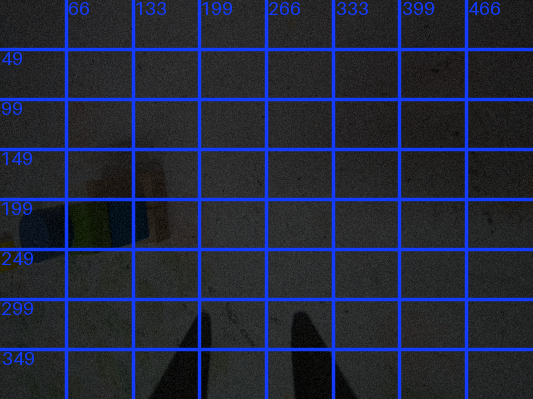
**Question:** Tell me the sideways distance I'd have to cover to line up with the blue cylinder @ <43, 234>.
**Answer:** 12.1 centimetres to the left

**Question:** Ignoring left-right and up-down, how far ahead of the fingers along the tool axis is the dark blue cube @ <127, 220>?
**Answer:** 9.8 centimetres

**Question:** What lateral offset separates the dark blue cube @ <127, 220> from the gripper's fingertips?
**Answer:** 8.4 centimetres to the left

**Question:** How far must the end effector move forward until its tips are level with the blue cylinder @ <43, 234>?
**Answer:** 7.1 centimetres

